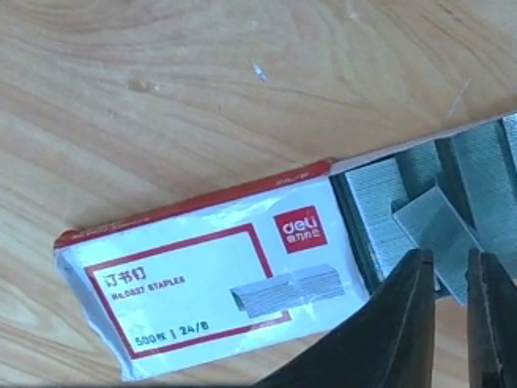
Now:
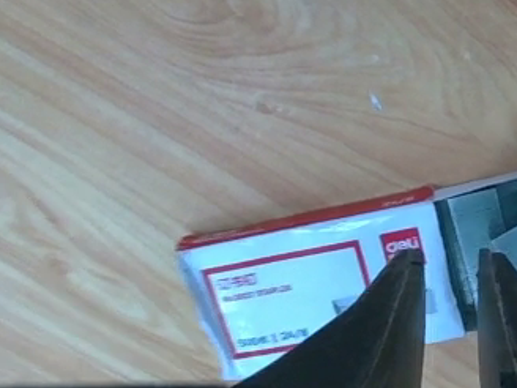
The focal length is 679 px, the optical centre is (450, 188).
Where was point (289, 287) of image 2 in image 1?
[182, 279]
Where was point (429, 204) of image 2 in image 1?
[325, 179]
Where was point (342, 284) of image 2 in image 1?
[240, 272]
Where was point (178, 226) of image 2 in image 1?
[57, 220]
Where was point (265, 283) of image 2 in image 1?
[156, 276]
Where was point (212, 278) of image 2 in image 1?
[96, 275]
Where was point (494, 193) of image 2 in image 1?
[394, 162]
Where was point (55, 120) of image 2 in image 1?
out of view
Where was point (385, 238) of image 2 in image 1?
[280, 219]
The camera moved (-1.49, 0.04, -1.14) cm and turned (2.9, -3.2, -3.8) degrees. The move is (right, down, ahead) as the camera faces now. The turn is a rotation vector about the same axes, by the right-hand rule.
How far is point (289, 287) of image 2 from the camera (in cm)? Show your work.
Match in image 1: (182, 279)
Lens distortion: small
Corrected for the turn = (182, 279) rotated by (-2.9, 3.2, 3.8) degrees = (217, 295)
Disparity in x = 217 - 289 = -72 px
Pixels from centre = 217 - 450 = -233 px
Depth = (focal length * move right - pixels from centre * move ahead) / disparity = (679 * (-1.49) - (-233) * (-1.14)) / (-72) = (-1011.71 - 265.62) / (-72) = -1277.33 / (-72) = 17.7 cm
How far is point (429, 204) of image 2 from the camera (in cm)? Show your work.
Match in image 1: (325, 179)
Lens distortion: small
Corrected for the turn = (325, 179) rotated by (-2.9, 3.2, 3.8) degrees = (364, 206)
Disparity in x = 364 - 429 = -65 px
Pixels from centre = 364 - 450 = -86 px
Depth = (focal length * move right - pixels from centre * move ahead) / disparity = (679 * (-1.49) - (-86) * (-1.14)) / (-65) = (-1011.71 - 98.04) / (-65) = -1109.75 / (-65) = 17.1 cm
